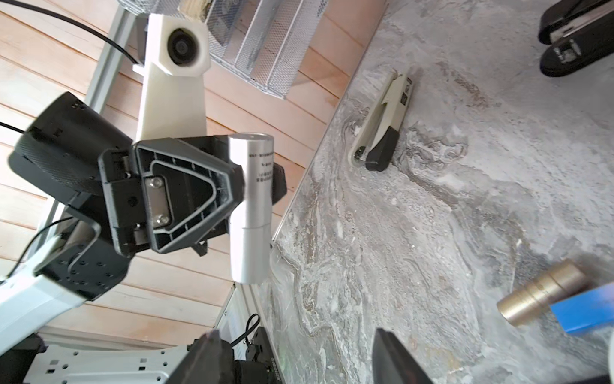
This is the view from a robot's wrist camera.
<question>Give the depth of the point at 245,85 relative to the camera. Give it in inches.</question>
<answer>The z-distance from the camera to the point at 245,85 is 24.5 inches.</answer>
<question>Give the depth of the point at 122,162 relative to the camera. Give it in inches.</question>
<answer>The z-distance from the camera to the point at 122,162 is 6.5 inches.</answer>
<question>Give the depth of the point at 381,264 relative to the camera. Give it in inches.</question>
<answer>The z-distance from the camera to the point at 381,264 is 15.4 inches.</answer>
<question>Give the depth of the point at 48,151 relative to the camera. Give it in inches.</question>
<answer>The z-distance from the camera to the point at 48,151 is 7.9 inches.</answer>
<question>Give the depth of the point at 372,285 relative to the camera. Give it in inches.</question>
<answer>The z-distance from the camera to the point at 372,285 is 15.5 inches.</answer>
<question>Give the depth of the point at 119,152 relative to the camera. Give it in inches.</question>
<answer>The z-distance from the camera to the point at 119,152 is 6.5 inches.</answer>
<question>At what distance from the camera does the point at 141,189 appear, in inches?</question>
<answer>The point at 141,189 lies at roughly 6.4 inches from the camera.</answer>
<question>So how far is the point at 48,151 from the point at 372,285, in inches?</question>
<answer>The segment joining the point at 48,151 and the point at 372,285 has a length of 14.4 inches.</answer>
